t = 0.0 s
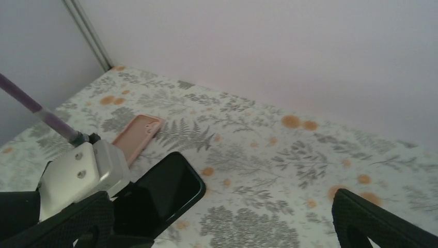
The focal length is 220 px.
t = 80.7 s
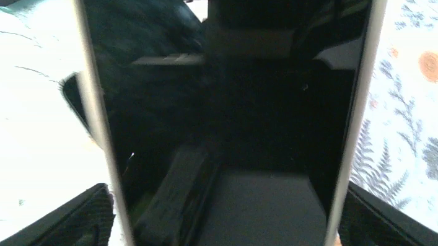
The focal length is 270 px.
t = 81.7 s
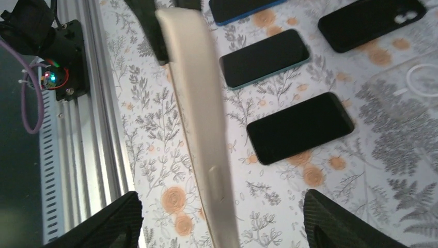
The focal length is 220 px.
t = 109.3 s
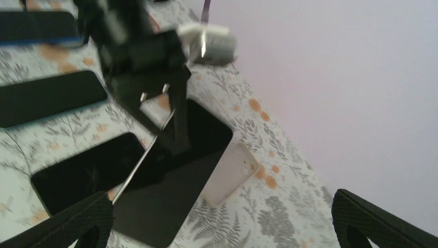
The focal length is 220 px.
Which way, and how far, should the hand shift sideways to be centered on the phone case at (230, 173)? 1.2 cm right
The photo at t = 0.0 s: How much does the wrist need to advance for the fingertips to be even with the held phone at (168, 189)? roughly 13.9 cm
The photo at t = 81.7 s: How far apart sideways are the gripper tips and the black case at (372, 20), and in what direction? 24.2 cm right
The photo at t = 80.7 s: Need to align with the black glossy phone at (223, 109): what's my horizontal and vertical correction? 0.1 cm left, 3.1 cm up
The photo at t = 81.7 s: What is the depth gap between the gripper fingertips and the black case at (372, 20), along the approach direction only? roughly 34.0 cm
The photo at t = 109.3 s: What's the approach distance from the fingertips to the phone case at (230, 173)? roughly 29.0 cm
